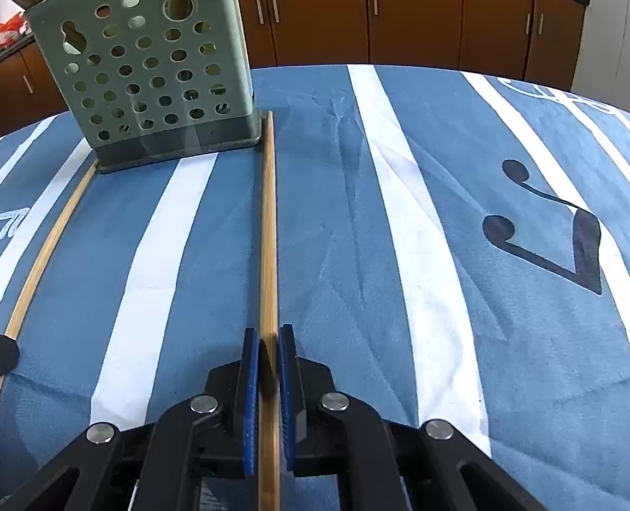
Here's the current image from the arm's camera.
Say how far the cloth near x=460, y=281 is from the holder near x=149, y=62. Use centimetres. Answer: 20.9 centimetres
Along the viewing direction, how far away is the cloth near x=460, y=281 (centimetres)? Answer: 14.6 centimetres
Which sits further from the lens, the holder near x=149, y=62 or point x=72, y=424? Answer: The holder near x=149, y=62
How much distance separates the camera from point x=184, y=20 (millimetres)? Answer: 144 millimetres
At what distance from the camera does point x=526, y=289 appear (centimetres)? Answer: 14.1 centimetres
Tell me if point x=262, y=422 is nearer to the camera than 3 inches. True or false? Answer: False
